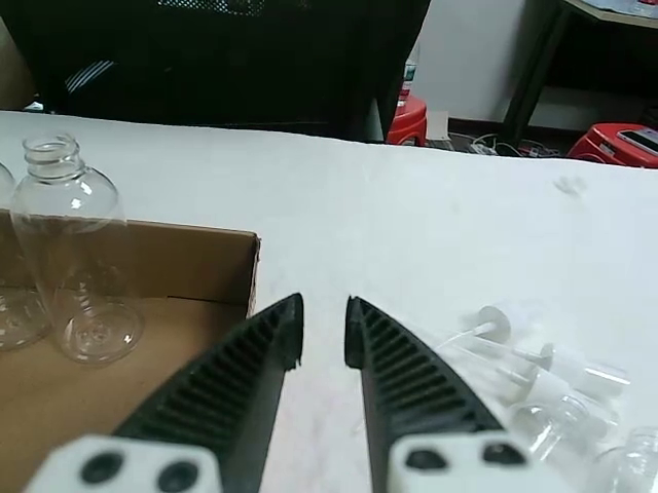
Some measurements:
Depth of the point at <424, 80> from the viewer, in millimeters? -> Roughly 1747 mm.
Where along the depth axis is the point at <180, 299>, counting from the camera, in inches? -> Roughly 12.3 in.
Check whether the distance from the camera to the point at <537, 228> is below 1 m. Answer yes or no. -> Yes.
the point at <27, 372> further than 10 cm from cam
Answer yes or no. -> Yes.
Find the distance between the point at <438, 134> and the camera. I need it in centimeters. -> Roughly 168.3 cm.
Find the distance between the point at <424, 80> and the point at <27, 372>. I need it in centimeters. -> Roughly 171.3 cm.
